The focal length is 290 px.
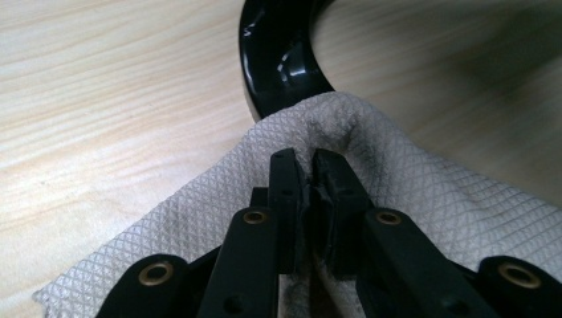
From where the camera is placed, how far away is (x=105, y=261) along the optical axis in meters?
0.088

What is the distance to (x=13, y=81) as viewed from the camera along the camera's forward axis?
0.159m

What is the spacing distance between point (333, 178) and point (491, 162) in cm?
8.9

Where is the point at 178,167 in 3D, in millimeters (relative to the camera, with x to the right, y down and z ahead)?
(-46, 4, 130)

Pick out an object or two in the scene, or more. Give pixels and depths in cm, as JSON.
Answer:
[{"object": "table", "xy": [100, 100], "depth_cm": 15.2}, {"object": "cloth", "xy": [410, 179], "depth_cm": 10.1}]

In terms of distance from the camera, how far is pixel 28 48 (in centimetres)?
17.3

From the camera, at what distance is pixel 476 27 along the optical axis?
0.177 m

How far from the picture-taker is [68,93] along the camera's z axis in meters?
0.154

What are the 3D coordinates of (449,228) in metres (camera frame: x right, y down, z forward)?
(0.054, 0.022, 0.091)

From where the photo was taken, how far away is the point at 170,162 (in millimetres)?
131

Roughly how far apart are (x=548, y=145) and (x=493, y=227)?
0.250ft

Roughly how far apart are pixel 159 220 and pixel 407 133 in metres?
0.114

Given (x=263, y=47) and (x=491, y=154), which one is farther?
(x=263, y=47)

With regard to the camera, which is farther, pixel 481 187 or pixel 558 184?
pixel 558 184

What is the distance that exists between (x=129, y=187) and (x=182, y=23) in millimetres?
115

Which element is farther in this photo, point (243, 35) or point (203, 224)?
point (243, 35)

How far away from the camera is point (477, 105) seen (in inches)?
5.73

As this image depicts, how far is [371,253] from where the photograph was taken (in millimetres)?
67
